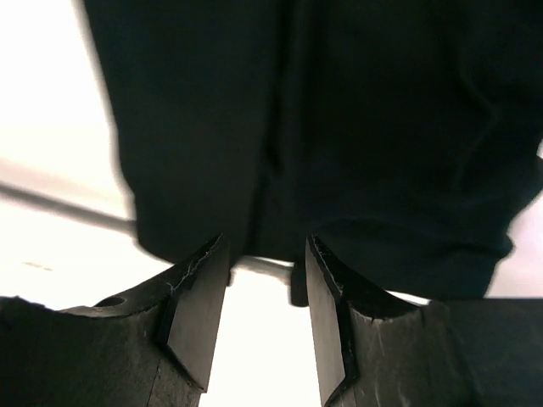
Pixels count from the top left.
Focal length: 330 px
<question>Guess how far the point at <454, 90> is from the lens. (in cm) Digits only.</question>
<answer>14.8</answer>
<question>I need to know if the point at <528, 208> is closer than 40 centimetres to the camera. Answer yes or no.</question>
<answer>yes</answer>
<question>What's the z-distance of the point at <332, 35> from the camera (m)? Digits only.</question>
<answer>0.141</answer>
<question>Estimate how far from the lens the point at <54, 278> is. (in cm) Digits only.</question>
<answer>34.5</answer>
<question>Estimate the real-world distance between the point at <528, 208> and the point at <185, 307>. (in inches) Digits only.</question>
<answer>7.4</answer>
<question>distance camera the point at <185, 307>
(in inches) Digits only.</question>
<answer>3.3</answer>
